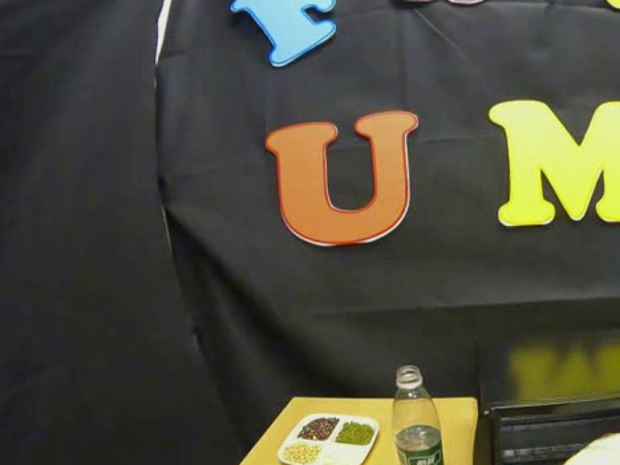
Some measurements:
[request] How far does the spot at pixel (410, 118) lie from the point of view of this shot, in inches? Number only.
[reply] 31.0
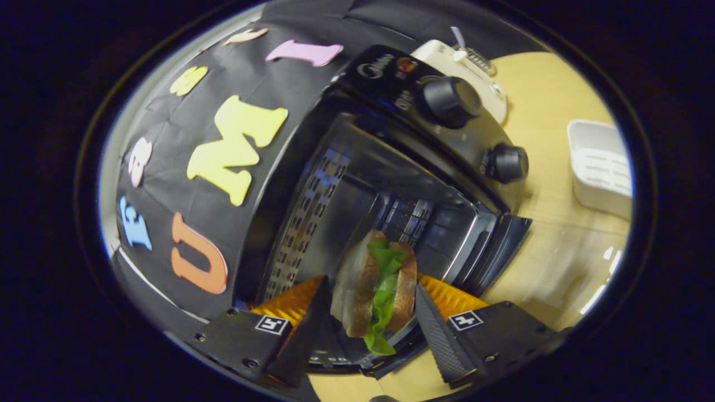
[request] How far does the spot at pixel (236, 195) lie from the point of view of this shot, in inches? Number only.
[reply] 17.6
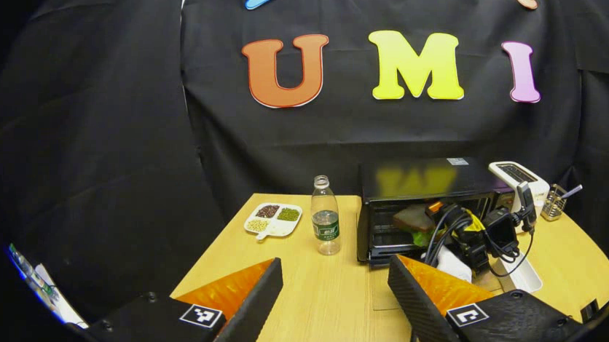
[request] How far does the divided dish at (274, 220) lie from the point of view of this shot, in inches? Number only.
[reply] 24.4
